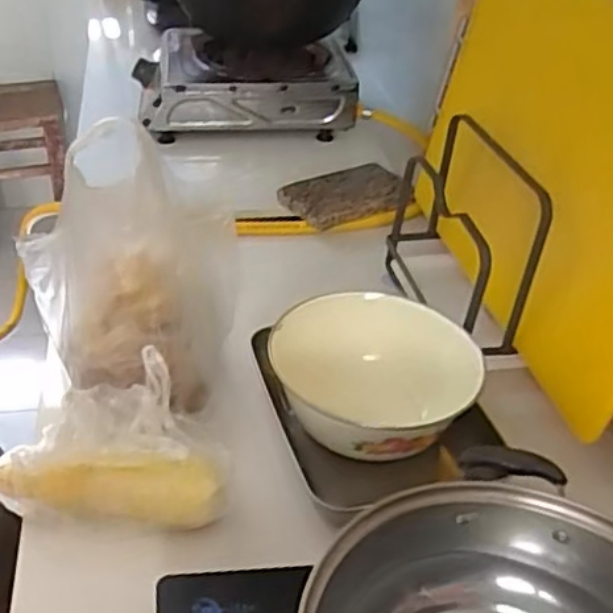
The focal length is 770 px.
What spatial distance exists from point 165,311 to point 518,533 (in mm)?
363

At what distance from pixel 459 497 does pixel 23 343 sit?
5.617 feet

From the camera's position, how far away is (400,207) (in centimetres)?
103.9

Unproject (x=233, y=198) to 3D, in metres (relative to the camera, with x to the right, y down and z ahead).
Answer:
(-0.131, -0.192, 1.355)

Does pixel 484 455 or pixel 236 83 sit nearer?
pixel 484 455

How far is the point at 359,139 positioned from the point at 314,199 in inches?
10.15

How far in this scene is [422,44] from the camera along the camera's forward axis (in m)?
1.753

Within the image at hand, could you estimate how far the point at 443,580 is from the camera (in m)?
0.574

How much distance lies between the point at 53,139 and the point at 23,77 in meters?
0.218

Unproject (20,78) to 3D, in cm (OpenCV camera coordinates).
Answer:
(-88.2, -70.4, 227.0)

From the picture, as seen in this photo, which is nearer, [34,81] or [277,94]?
[277,94]

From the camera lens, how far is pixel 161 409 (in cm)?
70.4

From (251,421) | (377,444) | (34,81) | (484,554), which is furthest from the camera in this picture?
(34,81)

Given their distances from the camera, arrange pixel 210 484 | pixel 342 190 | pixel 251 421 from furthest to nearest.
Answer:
pixel 342 190
pixel 251 421
pixel 210 484

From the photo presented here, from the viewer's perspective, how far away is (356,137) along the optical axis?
1332mm

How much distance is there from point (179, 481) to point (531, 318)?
403mm

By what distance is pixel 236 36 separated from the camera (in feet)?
4.200

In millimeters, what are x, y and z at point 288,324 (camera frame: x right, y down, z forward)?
(-22, 20, 838)

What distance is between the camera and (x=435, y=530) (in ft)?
1.930

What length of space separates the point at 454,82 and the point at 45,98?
1661 millimetres

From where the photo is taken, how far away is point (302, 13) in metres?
1.200

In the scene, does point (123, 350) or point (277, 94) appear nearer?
point (123, 350)

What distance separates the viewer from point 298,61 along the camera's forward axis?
1.322 metres
